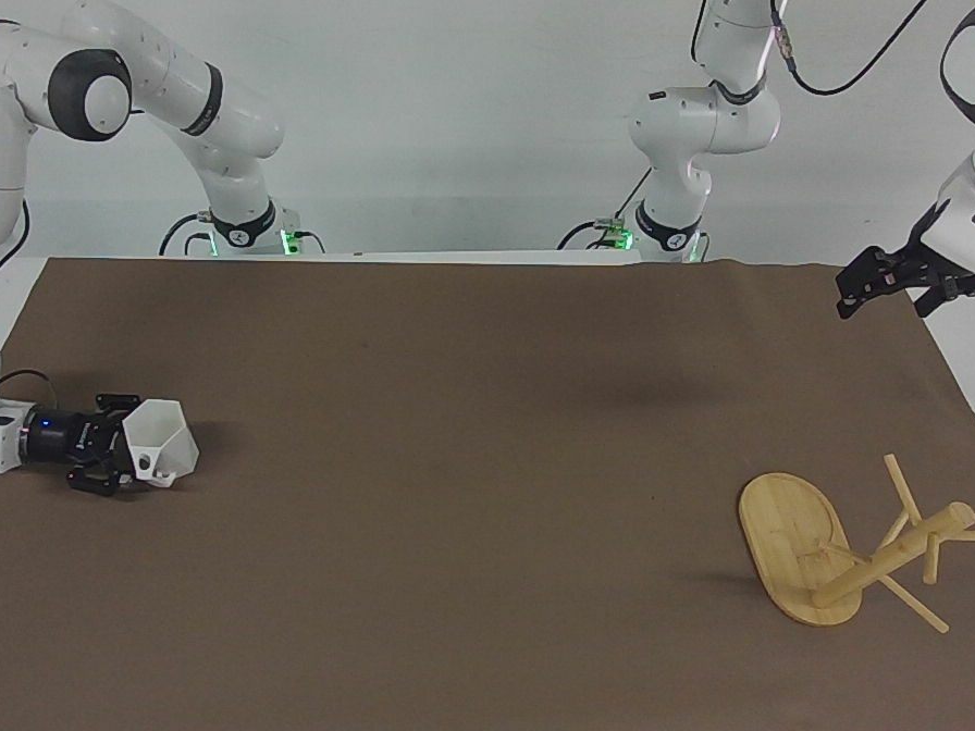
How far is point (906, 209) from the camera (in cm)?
198.6
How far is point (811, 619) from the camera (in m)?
0.862
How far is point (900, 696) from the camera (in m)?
0.820
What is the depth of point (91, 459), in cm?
91.4
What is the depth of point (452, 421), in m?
1.041
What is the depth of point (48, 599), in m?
0.867
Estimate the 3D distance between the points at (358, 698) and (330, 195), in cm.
141.7
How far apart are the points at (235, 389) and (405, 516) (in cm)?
35.5
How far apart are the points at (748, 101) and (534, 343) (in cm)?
50.9
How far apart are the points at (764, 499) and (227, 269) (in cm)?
97.4
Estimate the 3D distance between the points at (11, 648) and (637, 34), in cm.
165.3
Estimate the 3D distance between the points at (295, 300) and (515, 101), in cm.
85.4
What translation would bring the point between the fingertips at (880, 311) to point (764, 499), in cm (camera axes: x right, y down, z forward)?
-4.1, 24.7, 19.5
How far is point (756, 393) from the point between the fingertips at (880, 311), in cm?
32.6
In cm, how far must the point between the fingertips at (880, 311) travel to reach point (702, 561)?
38.6
